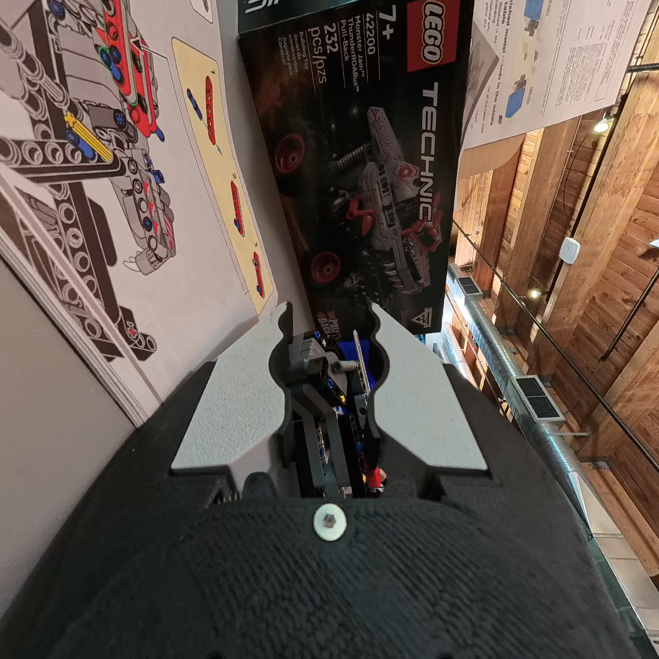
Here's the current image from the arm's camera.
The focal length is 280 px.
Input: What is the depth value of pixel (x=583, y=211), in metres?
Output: 2.93
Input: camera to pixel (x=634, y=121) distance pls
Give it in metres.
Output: 2.34
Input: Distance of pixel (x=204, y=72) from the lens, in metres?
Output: 0.12
